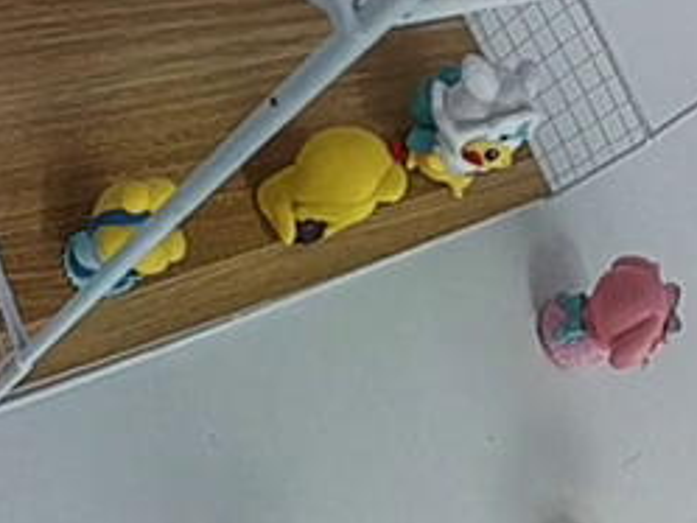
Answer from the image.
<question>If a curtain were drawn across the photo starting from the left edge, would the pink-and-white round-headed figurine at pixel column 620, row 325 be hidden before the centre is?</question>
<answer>no</answer>
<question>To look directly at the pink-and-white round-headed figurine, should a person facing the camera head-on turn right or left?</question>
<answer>left</answer>
